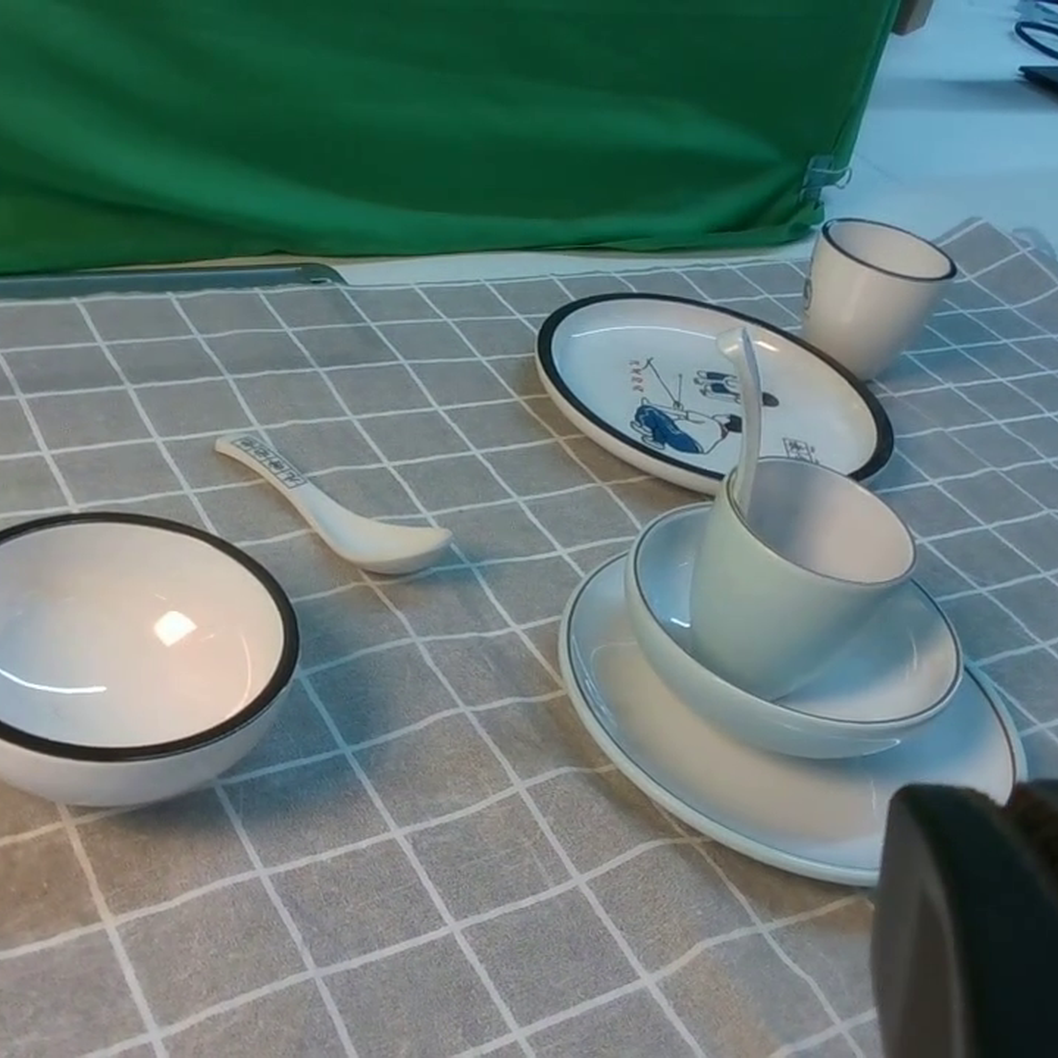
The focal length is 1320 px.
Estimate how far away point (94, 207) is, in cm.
66.1
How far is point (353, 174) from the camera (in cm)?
71.9
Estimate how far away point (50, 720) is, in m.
0.406
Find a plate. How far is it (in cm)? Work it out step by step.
Location: (638, 372)
Edges: (538, 348), (889, 453)
Apparent size = √((889 - 538)² + (453 - 348)²) = 366 px
True size ≈ 18.9 cm
Depth = focal length · true size / apparent size = 1320 · 18.9 / 366 = 68.2 cm
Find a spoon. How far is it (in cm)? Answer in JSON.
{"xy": [390, 548], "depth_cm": 53.2}
